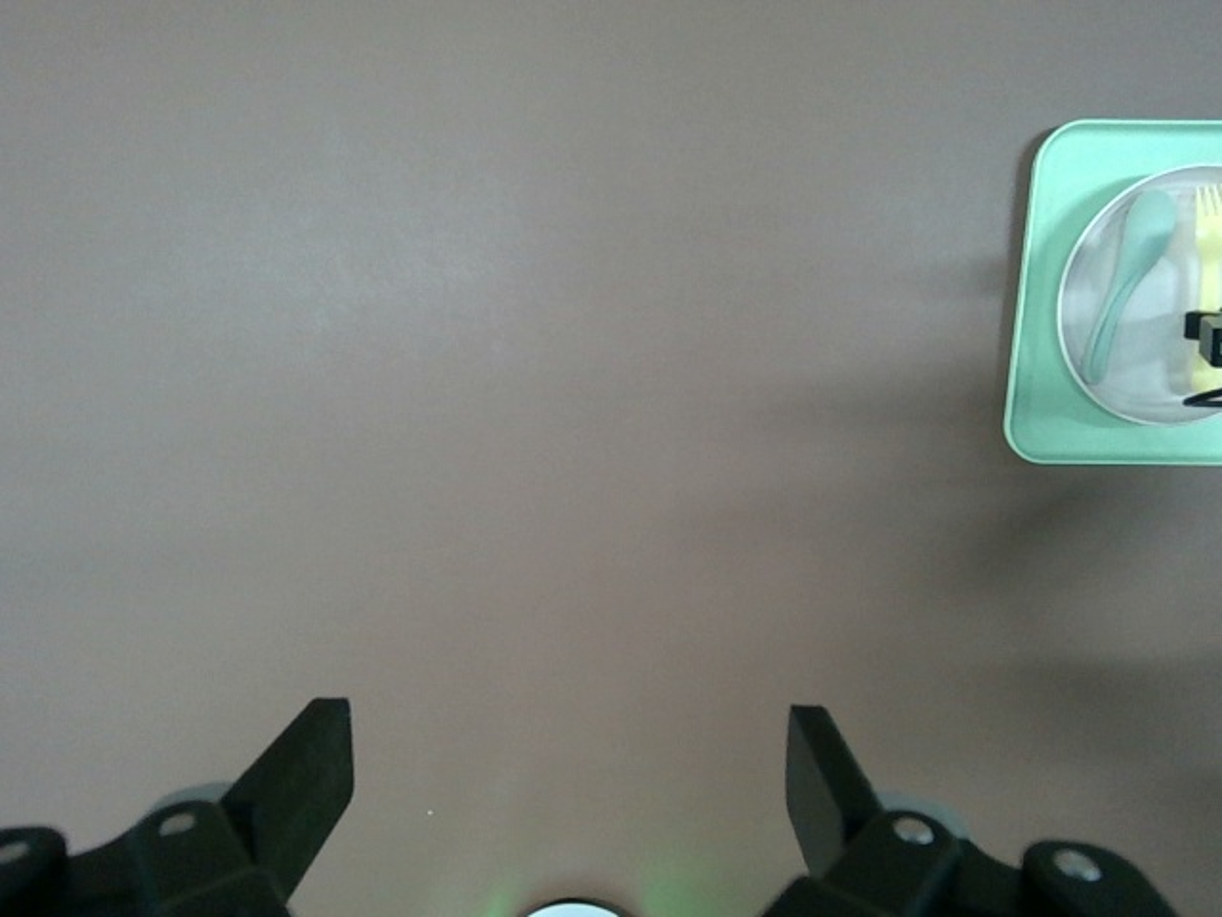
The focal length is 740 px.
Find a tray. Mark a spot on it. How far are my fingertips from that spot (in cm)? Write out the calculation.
Where the fingertips would meet: pixel (570, 746), depth ~ 16.4 cm
Tray: pixel (1030, 287), depth ~ 58.6 cm
Forward = object depth - fingertip depth = 58.6 - 16.4 = 42.2 cm
Right of the fingertips ~ 34.0 cm
Down from the fingertips ~ -20.5 cm
Total distance = sqrt(forward**2 + right**2 + down**2) = sqrt(42.2**2 + 34.0**2 + (-20.5)**2) = 57.9 cm
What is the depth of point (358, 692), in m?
0.659
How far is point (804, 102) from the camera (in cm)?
56.5
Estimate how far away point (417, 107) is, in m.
0.567
